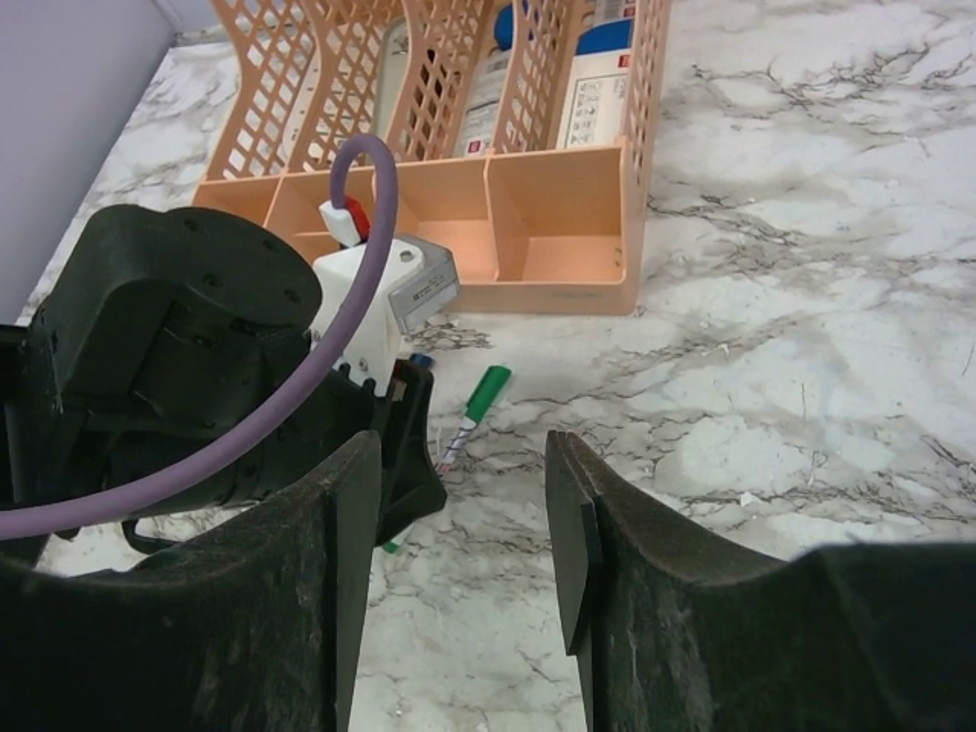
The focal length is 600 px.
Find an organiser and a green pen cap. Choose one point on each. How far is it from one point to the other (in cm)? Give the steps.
Organiser: at (540, 221), depth ≈ 41.6 cm
Green pen cap: at (496, 377), depth ≈ 39.7 cm
Gap across the image ≈ 11.2 cm
Depth gap = 41.6 - 39.7 = 1.9 cm
Total distance = √(gap across the image² + depth gap²) = √(11.2² + 1.9²) = 11.4 cm
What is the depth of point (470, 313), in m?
0.433
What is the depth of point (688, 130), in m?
0.429
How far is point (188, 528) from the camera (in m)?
0.449
